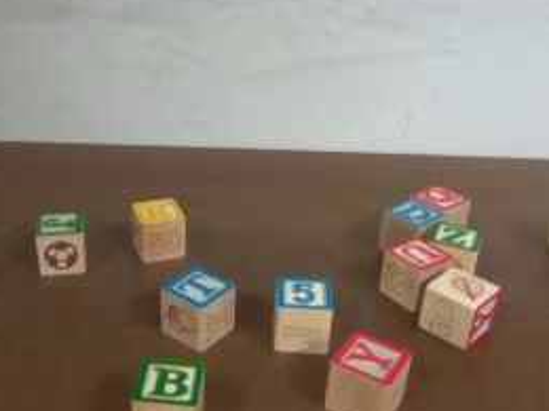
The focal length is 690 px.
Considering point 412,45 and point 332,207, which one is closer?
point 332,207

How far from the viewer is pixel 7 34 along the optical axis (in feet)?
1.874

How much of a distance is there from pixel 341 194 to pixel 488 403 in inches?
9.17

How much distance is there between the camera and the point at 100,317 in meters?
0.395

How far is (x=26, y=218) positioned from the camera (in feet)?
1.621

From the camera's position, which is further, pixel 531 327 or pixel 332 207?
pixel 332 207

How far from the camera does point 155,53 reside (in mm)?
585

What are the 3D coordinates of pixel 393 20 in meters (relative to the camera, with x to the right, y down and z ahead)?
(0.095, -0.151, 0.581)

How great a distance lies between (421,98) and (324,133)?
8.7 centimetres

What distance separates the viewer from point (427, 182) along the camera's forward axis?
0.589 metres

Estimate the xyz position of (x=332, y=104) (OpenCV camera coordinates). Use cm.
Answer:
(4.8, -8.8, 61.2)

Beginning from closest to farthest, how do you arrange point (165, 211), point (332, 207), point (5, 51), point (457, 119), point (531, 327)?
point (531, 327) < point (165, 211) < point (332, 207) < point (5, 51) < point (457, 119)

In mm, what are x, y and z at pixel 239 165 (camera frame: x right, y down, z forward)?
(-32, -34, 596)

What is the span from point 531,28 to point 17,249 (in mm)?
441

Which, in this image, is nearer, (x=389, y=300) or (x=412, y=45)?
(x=389, y=300)

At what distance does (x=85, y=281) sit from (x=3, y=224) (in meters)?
0.102

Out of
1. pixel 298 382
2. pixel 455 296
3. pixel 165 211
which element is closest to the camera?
pixel 298 382

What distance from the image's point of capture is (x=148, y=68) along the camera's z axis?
0.591 meters

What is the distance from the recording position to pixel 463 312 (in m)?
0.386

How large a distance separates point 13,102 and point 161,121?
0.443ft

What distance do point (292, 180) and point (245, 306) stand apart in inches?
7.16

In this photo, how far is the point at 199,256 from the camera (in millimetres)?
462

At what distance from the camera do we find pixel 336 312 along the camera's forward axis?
0.417 metres
